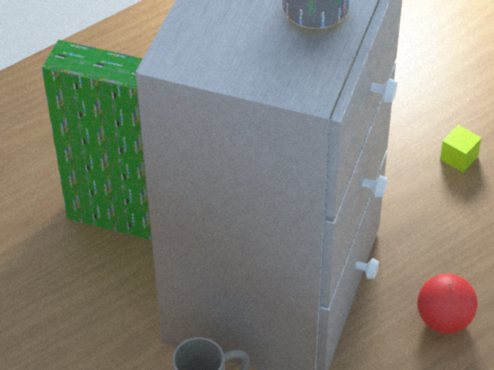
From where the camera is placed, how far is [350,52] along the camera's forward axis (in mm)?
1501

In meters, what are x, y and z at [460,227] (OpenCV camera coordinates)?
(0.309, 0.062, 1.996)

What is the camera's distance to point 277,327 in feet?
5.74

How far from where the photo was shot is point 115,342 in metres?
1.87

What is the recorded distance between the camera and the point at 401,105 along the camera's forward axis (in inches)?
84.93

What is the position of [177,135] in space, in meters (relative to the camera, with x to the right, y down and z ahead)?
(-0.077, -0.055, 1.535)

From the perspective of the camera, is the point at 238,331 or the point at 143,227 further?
the point at 143,227

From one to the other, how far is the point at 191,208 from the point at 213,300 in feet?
0.57

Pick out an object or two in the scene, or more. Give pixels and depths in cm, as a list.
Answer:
- cube (460,148): 204.1 cm

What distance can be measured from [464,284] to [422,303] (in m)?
0.06

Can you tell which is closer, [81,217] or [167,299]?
[167,299]

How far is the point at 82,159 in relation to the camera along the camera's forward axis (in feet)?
6.22

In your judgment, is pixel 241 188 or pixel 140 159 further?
pixel 140 159

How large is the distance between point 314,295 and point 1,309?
19.02 inches

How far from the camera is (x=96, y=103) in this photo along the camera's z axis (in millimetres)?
1796

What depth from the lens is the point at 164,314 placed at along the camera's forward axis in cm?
181.6

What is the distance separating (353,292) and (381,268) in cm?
7.7

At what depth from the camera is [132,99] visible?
1.77 metres
